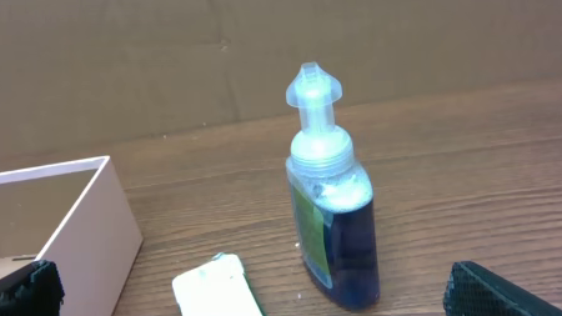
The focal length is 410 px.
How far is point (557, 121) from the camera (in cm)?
46.0
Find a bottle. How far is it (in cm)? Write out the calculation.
Location: (327, 175)
Opposite edges: (291, 193), (369, 180)
Span in the image = sqrt((369 - 291)**2 + (193 - 180)**2) = 79 px
Actual span ~ 5.6 cm
Depth = focal length * actual span / span in the image = 410 * 5.6 / 79 = 29.1 cm
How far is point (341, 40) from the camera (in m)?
0.565
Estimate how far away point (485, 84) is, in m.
0.575
